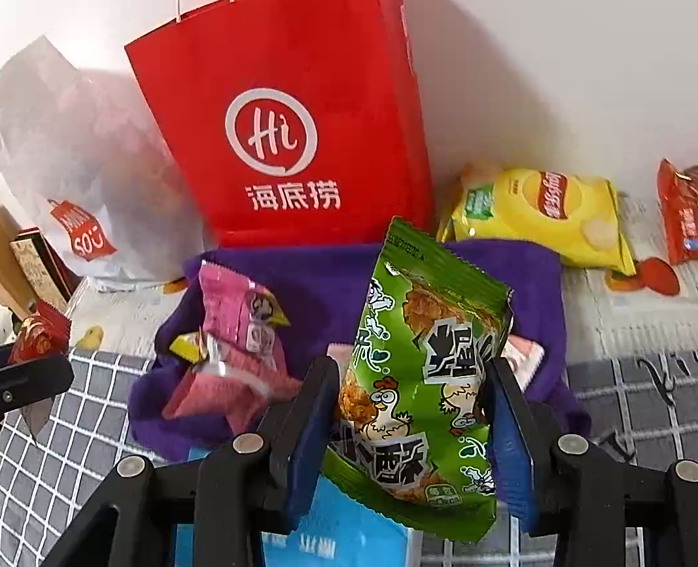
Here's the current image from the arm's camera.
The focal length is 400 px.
**Question:** I need to know which is nearer the camera, the surface at 86,163 or the surface at 371,102. Use a full sentence.
**Answer:** In this photo, of the surface at 86,163 and the surface at 371,102, the one closer to the camera is the surface at 371,102.

**Question:** Work out how far the surface at 487,205 is from the camera's viewpoint. I need it in millimeters. Roughly is fine. Use a full sentence.
**Answer:** The depth at the surface at 487,205 is 353 millimetres.

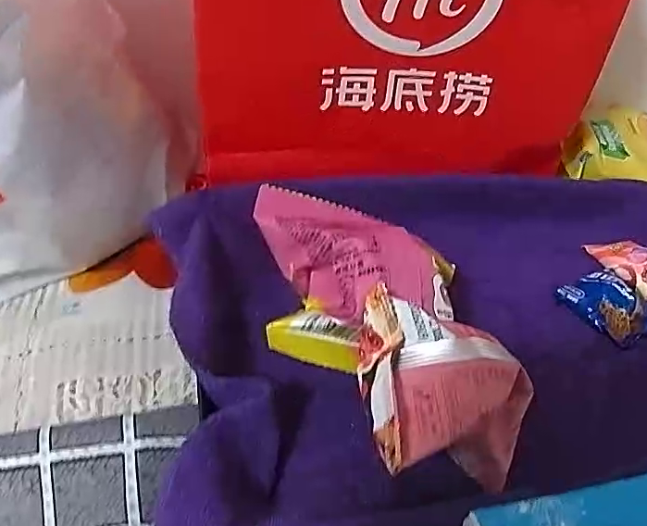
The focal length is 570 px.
**Question:** I need to know which is nearer the camera, the surface at 500,112 or the surface at 6,228. Use a full sentence.
**Answer:** In this photo, of the surface at 500,112 and the surface at 6,228, the one closer to the camera is the surface at 6,228.

**Question:** Work out how far the surface at 100,47 is from the camera's viewpoint. I need it in millimeters. Roughly is fine. Use a full sentence.
**Answer:** The depth at the surface at 100,47 is 269 millimetres.

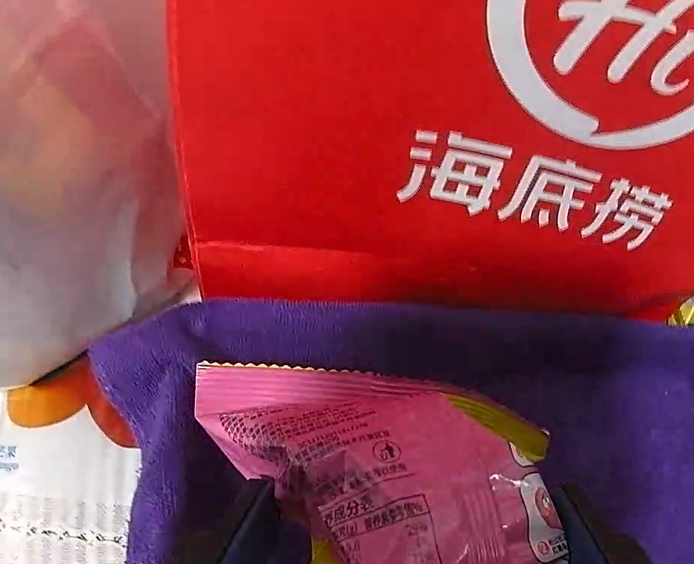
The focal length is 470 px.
**Question:** I need to know which is nearer the camera, the surface at 204,56 or the surface at 143,464. Use a full sentence.
**Answer:** In this photo, of the surface at 204,56 and the surface at 143,464, the one closer to the camera is the surface at 204,56.

**Question:** Work out how far the surface at 645,152 is from the camera's viewpoint. I need it in millimeters. Roughly is fine. Use a full sentence.
**Answer:** The depth at the surface at 645,152 is 120 millimetres.

